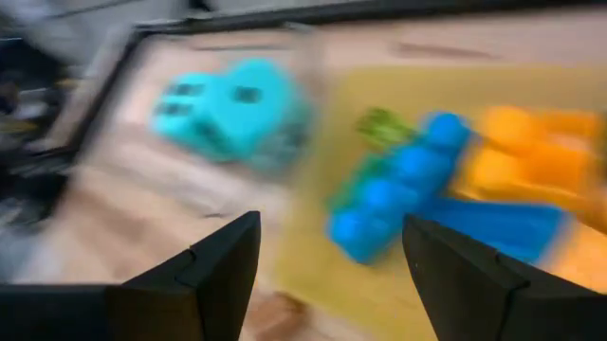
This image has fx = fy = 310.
[request] If I'm looking through this camera, how far away is the spot at pixel (319,84) in mm? Number only.
[reply] 358
[request] The spot at pixel (525,304) vs the spot at pixel (339,234): is the first one farther from the camera? Reply YES or NO.
[reply] NO.
[request] Compute the depth of the spot at pixel (428,308) in camera coordinates. Answer in mm. Number only.
[reply] 89
[request] So how far away from us is the spot at pixel (328,29) in this picture in mm? Number only.
[reply] 384
[request] How much distance lies between the spot at pixel (339,234) and the spot at pixel (319,84), point to point in mm? Number only.
[reply] 203
[request] I'd like to know which is nearer the camera: the spot at pixel (273,323) or the spot at pixel (451,136).
[reply] spot at pixel (451,136)
